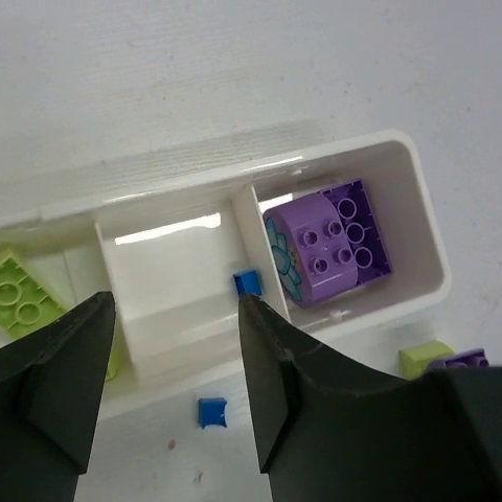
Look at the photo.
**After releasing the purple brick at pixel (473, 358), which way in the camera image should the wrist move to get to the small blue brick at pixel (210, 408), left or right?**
left

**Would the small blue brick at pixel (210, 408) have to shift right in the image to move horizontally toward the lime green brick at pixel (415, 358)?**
yes

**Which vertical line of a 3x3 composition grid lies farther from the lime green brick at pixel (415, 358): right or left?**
left

